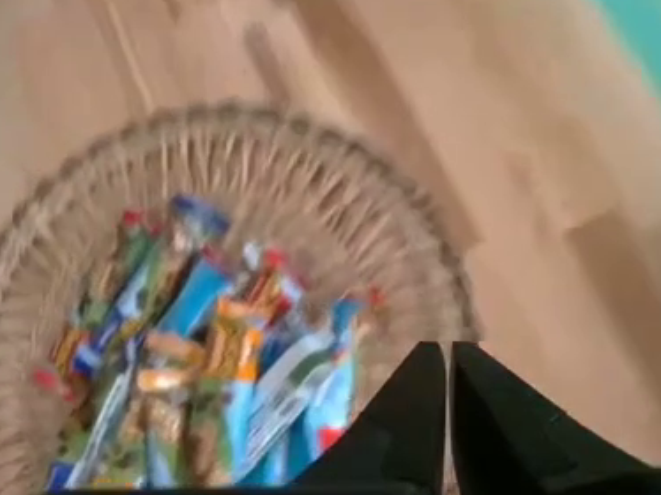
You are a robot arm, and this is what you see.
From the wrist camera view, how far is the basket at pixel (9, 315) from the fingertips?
41.3 cm.
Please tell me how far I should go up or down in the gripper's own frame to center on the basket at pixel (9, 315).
Down by 12.2 cm.
